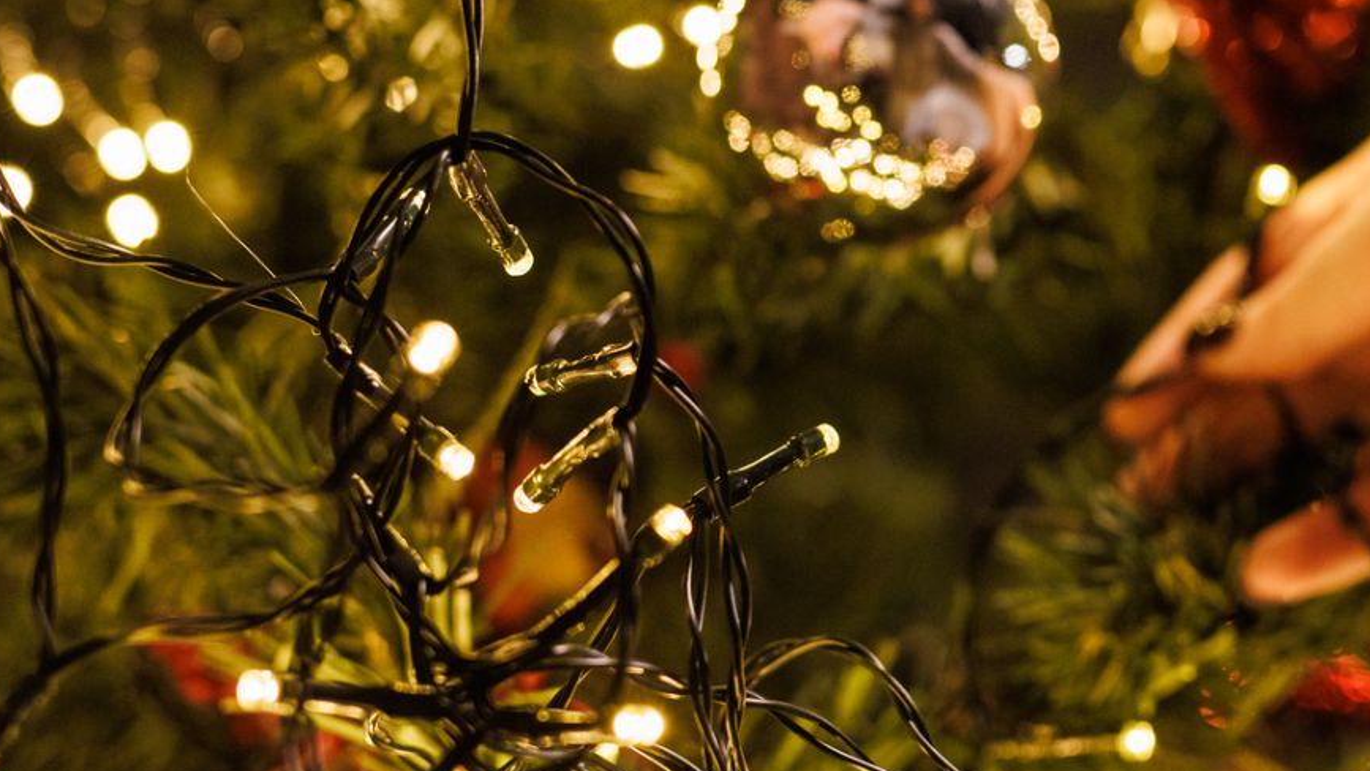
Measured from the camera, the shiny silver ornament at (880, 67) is 0.423 m away.
